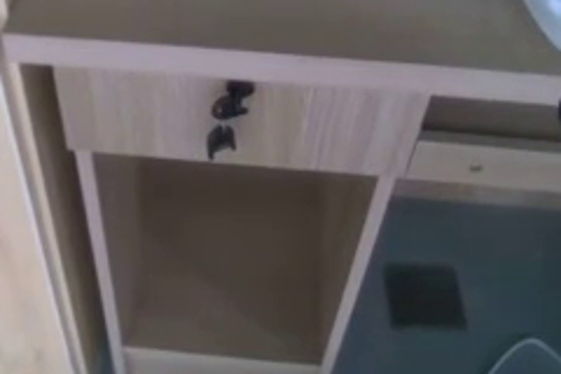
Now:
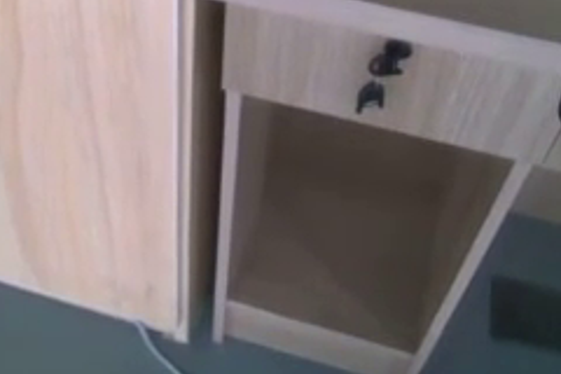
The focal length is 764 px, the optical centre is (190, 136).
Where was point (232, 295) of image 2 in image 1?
[128, 342]
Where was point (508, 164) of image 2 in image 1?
[372, 180]
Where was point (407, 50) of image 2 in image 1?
[249, 88]
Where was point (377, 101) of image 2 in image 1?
[228, 143]
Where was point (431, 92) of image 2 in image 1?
[281, 125]
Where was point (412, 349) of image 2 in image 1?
[317, 360]
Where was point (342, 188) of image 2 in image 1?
[224, 206]
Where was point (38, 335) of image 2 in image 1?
out of view
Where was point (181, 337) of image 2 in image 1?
out of view
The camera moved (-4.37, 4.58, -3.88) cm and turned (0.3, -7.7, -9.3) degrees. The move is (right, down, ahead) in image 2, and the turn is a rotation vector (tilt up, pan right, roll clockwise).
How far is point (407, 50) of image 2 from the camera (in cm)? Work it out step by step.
In image 1: (249, 88)
Lens distortion: small
Corrected for the turn = (249, 88) rotated by (-0.3, 7.7, 9.3) degrees = (360, 110)
Parallax in y = 110 − 50 = 60 px
Pixels from centre = 110 − 136 = -26 px
Depth = (focal length × move down − pixels from centre × move ahead) / parallax = (764 × 4.58 − (-26) × (-3.88)) / 60 = (3499.12 − 100.88) / 60 = 3398.24 / 60 = 56.6 cm
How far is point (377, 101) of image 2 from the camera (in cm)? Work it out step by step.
In image 1: (228, 143)
Lens distortion: small
Corrected for the turn = (228, 143) rotated by (-0.3, 7.7, 9.3) degrees = (330, 162)
Parallax in y = 162 − 101 = 61 px
Pixels from centre = 162 − 136 = 26 px
Depth = (focal length × move down − pixels from centre × move ahead) / parallax = (764 × 4.58 − 26 × (-3.88)) / 61 = (3499.12 − (-100.88)) / 61 = 3600 / 61 = 59.0 cm
